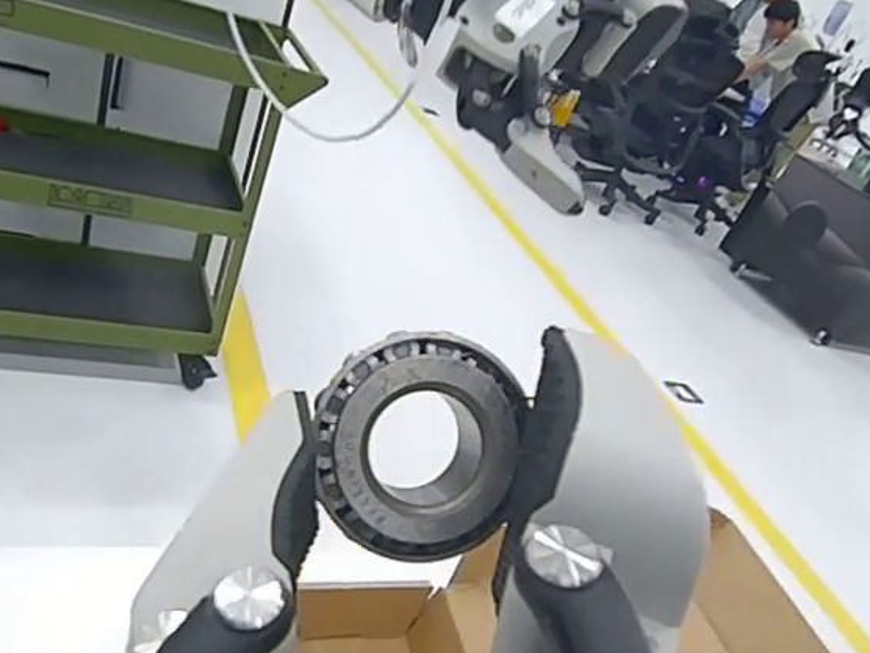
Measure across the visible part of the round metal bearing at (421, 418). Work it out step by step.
True span ~ 3.7 cm
Endpoints: (421, 334), (421, 559)
Apparent span = 559 - 334 = 225 px
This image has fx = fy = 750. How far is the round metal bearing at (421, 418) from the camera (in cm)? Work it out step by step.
Distance from the camera = focal length * true span / apparent span = 750 * 3.7 / 225 = 12.3 cm
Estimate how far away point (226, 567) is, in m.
0.093
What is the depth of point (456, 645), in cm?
57.9
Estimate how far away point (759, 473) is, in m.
2.289
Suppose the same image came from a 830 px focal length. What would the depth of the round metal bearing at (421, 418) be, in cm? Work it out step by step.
Distance from the camera = focal length * true span / apparent span = 830 * 3.7 / 225 = 13.6 cm
